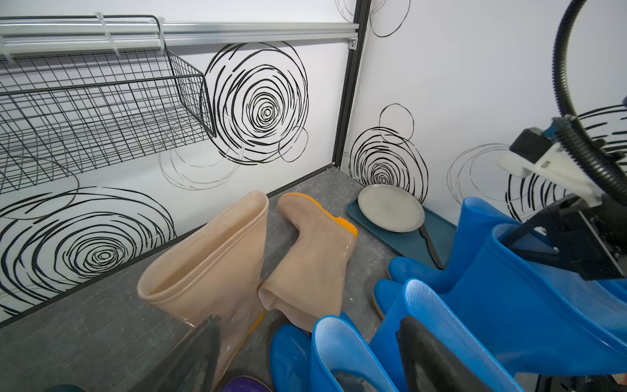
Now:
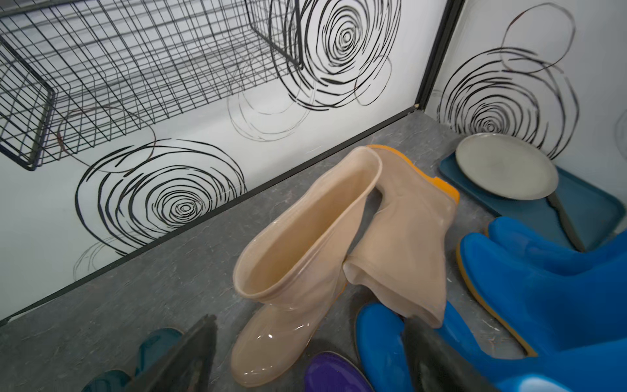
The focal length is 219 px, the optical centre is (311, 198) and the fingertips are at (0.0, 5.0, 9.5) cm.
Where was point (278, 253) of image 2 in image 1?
[179, 269]
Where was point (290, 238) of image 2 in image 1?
[192, 258]
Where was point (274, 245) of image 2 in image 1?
[176, 262]
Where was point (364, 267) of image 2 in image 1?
[276, 291]
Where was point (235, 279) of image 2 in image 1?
[139, 287]
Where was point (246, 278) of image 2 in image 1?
[148, 288]
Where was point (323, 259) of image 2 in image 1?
[222, 274]
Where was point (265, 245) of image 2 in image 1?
[167, 265]
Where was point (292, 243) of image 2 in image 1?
[193, 260]
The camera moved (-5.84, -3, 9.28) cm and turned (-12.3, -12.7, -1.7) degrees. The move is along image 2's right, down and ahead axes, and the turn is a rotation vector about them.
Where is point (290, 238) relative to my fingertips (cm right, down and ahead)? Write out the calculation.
Match in image 1: (192, 258)
Lens distortion: small
Corrected for the turn = (192, 258) rotated by (12.3, 12.7, 1.7) degrees = (251, 204)
Disparity in x = 251 - 290 = -39 px
Pixels from centre = 251 - 311 = -60 px
Depth = (focal length · move right - pixels from centre · move ahead) / disparity = (219 · (-5.84) - (-60) · 9.28) / (-39) = (-1278.96 - (-556.8)) / (-39) = -722.16 / (-39) = 18.5 cm
Right of the camera ≈ -1.8 cm
Down from the camera ≈ 3.2 cm
Offset = (right, down, depth) - fingertips = (-1.8, 3.2, 18.5) - (0.0, 5.0, 9.5) = (-1.8, -1.8, 9.0) cm
Would the fingertips close on that exact spot? no
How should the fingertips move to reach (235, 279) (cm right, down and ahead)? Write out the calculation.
Match in image 1: (139, 287)
Lens distortion: small
Corrected for the turn = (139, 287) rotated by (12.3, 12.7, 1.7) degrees = (212, 225)
Disparity in y = 225 - 279 = -54 px
Pixels from centre = 225 - 198 = 27 px
Depth = (focal length · move down - pixels from centre · move ahead) / disparity = (219 · (-3) - 27 · 9.28) / (-54) = (-657 - 250.56) / (-54) = -907.56 / (-54) = 16.8 cm
Right of the camera ≈ -5.8 cm
Down from the camera ≈ 5.8 cm
Offset = (right, down, depth) - fingertips = (-5.8, 5.8, 16.8) - (0.0, 5.0, 9.5) = (-5.8, 0.8, 7.3) cm
Would the fingertips close on that exact spot? no
